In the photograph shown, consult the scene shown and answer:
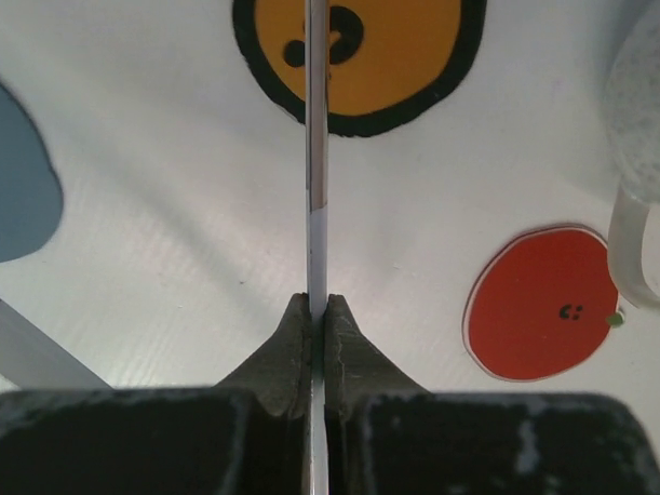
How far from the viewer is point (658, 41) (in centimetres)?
15.1

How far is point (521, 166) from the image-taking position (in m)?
0.200

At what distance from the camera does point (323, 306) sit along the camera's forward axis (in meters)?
0.129

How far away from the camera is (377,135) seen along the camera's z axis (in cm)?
18.9

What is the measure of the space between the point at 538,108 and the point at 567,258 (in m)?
0.073

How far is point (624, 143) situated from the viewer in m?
0.168

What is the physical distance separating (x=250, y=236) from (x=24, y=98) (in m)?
0.099

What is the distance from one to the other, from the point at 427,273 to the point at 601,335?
103mm

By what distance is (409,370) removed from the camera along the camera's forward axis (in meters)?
0.240

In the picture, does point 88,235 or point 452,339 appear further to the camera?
point 452,339

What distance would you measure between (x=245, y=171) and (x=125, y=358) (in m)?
0.111

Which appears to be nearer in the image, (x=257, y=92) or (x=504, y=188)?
(x=257, y=92)

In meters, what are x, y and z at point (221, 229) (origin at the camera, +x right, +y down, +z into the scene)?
(-0.047, -0.008, 0.199)

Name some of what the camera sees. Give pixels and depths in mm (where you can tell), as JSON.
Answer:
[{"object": "spatula", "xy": [317, 120]}, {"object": "orange coaster", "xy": [394, 54], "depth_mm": 176}]

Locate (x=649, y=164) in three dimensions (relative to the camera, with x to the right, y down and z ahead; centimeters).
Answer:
(10.9, -2.8, 15.8)

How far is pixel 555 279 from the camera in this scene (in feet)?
0.731

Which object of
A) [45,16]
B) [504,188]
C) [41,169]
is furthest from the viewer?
[504,188]

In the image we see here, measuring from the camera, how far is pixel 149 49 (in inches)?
6.60
